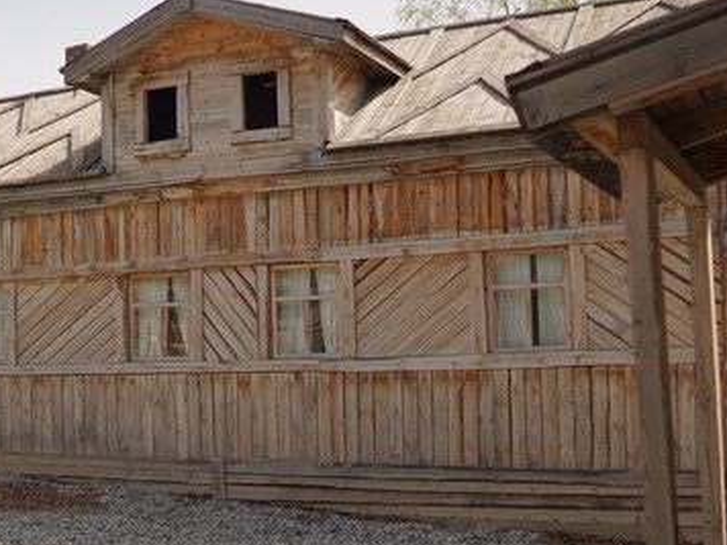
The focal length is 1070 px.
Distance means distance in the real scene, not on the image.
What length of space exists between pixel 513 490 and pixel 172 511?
4.08m

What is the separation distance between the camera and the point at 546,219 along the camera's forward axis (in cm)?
1210

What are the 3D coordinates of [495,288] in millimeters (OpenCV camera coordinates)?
(1476, 178, 12381)

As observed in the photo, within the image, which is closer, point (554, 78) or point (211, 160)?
point (554, 78)

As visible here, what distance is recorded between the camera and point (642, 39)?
4715 mm

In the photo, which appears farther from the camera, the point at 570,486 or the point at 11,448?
the point at 11,448

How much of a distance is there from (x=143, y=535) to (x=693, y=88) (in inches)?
338

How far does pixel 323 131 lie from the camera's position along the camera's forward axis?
1322cm

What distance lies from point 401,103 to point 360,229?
1.99 m

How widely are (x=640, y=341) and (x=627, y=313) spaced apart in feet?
22.1

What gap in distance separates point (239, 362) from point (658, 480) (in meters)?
9.19

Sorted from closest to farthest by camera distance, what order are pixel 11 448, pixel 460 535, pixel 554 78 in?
1. pixel 554 78
2. pixel 460 535
3. pixel 11 448

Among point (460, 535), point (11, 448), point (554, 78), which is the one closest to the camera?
point (554, 78)

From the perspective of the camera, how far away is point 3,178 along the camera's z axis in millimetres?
15188

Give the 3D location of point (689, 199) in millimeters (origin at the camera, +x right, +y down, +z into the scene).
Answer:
(1836, -424, 6292)

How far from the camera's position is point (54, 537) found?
37.2ft

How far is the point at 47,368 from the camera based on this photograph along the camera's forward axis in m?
14.9

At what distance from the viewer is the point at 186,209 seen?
46.1 ft

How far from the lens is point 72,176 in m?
14.5

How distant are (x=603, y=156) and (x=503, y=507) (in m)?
7.36

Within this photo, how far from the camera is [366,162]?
12846 millimetres

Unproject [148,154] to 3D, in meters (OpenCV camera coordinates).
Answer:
(-2.90, -1.59, 14.10)

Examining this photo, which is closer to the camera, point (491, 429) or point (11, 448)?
point (491, 429)
